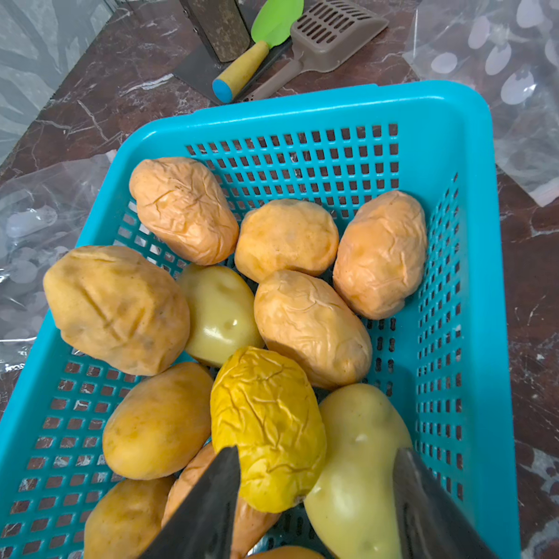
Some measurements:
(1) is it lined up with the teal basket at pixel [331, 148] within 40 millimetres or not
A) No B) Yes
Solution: A
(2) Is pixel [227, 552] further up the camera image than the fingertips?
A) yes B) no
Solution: B
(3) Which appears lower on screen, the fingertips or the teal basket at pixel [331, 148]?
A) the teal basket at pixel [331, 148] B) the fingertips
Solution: B
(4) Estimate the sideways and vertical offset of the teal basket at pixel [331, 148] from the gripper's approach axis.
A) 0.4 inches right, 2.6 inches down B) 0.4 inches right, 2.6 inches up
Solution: B
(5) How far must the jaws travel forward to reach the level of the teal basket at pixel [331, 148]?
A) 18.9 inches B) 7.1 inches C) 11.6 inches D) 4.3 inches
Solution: B
